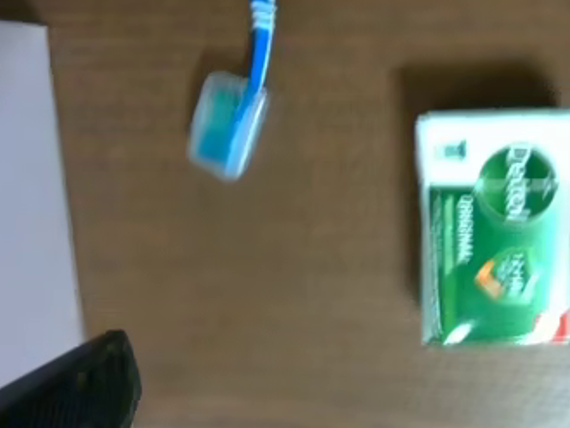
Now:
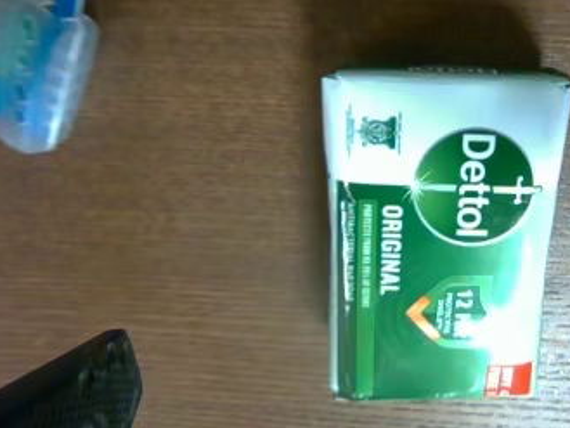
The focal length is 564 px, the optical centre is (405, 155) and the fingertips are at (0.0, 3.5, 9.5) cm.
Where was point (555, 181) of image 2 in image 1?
out of view
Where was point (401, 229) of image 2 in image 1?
[471, 214]
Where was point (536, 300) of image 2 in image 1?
[566, 263]
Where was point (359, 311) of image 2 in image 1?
[444, 274]
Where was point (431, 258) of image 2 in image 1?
[492, 235]
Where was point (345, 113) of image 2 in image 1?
[431, 138]
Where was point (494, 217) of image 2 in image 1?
[533, 203]
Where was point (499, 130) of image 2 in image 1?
[533, 142]
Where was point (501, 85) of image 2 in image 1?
[532, 114]
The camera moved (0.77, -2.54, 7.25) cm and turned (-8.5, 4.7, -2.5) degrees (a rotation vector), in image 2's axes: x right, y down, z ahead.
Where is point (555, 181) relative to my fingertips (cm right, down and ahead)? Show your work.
Match in image 1: out of view, so can't triangulate
Depth by eye: about 13.1 cm
Right of the camera = (x - centre x) * depth / focal length = (555 - 405) * 13.1 / 564 = 3.5 cm
Down from the camera = (y - centre y) * depth / focal length = (181 - 155) * 13.1 / 564 = 0.6 cm
From the fingertips = (right, down, depth) - fingertips = (3.5, 0.6, 13.1) - (0.0, 3.5, 9.5) = (3.5, -2.9, 3.6) cm
If I closed now, would that point be between the fingertips? no
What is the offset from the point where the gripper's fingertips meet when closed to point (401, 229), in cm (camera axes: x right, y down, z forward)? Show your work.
Match in image 1: (471, 214)
Lens distortion: small
With the camera's turn undone = (471, 214) rotated by (8.5, -4.7, 2.5) degrees = (423, 132)
Disparity in y = 132 - 229 = -97 px
Pixels from centre = 132 - 155 = -23 px
Depth = (focal length * move down - pixels from centre * move ahead) / disparity = (564 * (-2.54) - (-23) * 7.25) / (-97) = (-1432.56 - (-166.75)) / (-97) = -1265.81 / (-97) = 13.0 cm
Right of the camera = (x - centre x) * depth / focal length = (401 - 405) * 13.0 / 564 = -0.1 cm
Down from the camera = (y - centre y) * depth / focal length = (229 - 155) * 13.0 / 564 = 1.7 cm
From the fingertips = (right, down, depth) - fingertips = (-0.1, 1.7, 13.0) - (0.0, 3.5, 9.5) = (-0.1, -1.8, 3.5) cm
If I closed now, would that point be between the fingertips? no
